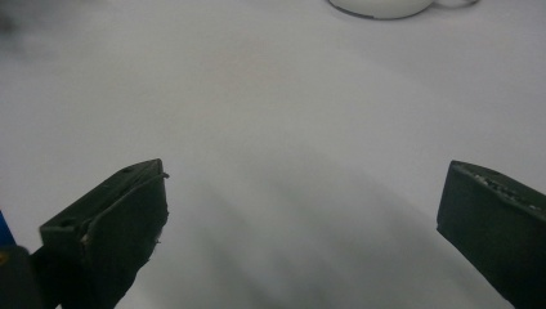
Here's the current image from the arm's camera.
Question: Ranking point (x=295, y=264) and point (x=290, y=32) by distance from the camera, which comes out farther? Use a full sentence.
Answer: Between point (x=295, y=264) and point (x=290, y=32), the more distant from the lens is point (x=290, y=32).

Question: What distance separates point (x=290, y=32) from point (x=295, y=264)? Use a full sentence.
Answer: Going straight from point (x=290, y=32) to point (x=295, y=264) covers 0.207 m.

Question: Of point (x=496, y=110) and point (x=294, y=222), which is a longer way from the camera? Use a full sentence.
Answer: Between point (x=496, y=110) and point (x=294, y=222), the one lying at greater depth is point (x=496, y=110).

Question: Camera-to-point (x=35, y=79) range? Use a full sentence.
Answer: In camera coordinates, point (x=35, y=79) has a depth of 0.230 m.

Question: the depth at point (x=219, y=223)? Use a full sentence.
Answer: The estimated depth of point (x=219, y=223) from the camera is 0.151 m.

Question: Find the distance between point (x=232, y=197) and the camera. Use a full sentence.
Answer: The image puts point (x=232, y=197) at a depth of 0.160 m.

